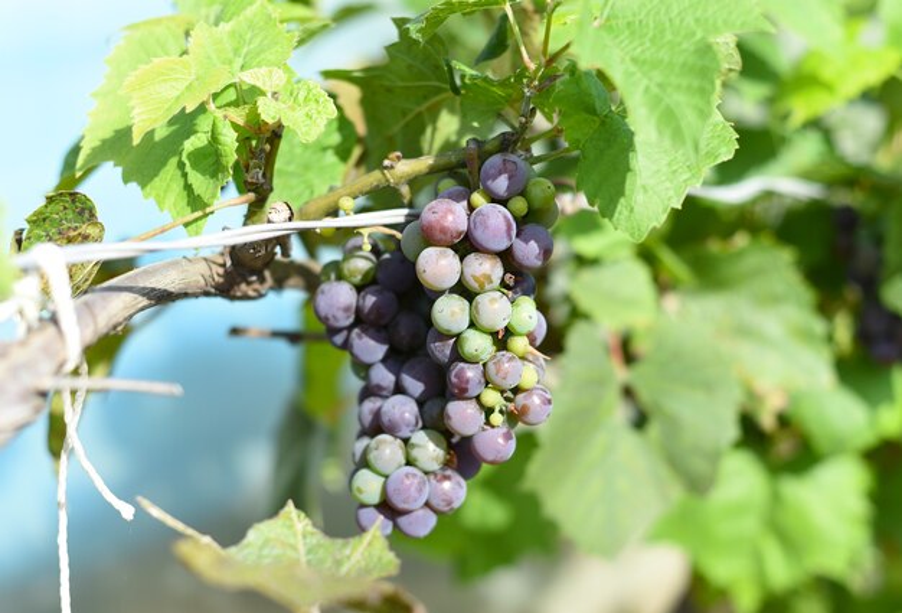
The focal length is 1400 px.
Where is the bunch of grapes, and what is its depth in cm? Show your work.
Position in the image: (443, 344)
Endpoints: (391, 531), (492, 156)
Apparent size = √((492 − 391)² + (531 − 156)²) = 388 px
Physical size ≈ 14.2 cm
Depth = focal length × physical size ÷ apparent size = 1400 × 14.2 ÷ 388 = 51.2 cm
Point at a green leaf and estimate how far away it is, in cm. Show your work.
Position in the image: (595, 455)
Endpoints: (575, 325), (613, 553)
Apparent size = √((613 − 575)² + (553 − 325)²) = 231 px
Physical size ≈ 12.3 cm
Depth = focal length × physical size ÷ apparent size = 1400 × 12.3 ÷ 231 = 74.5 cm
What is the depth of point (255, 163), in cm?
53.1
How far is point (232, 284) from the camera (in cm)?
55.3
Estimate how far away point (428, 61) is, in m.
0.58
